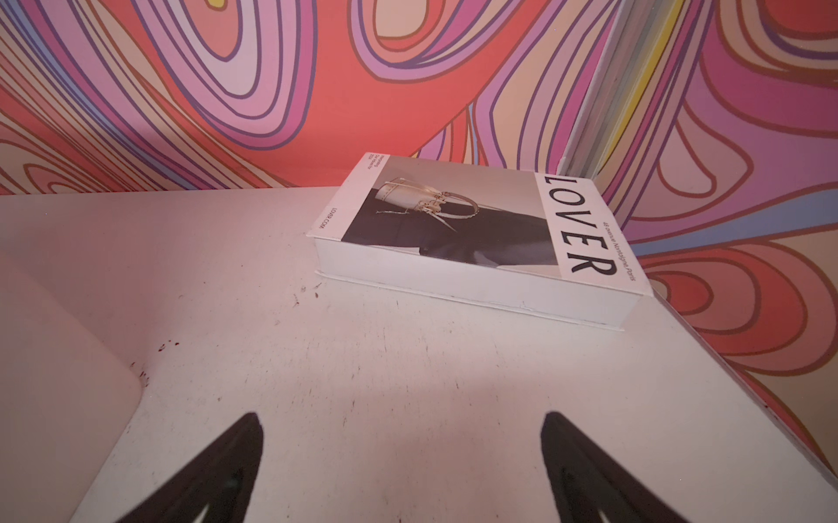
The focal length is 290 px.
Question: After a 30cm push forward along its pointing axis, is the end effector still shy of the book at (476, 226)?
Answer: No

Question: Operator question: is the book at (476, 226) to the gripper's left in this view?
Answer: No

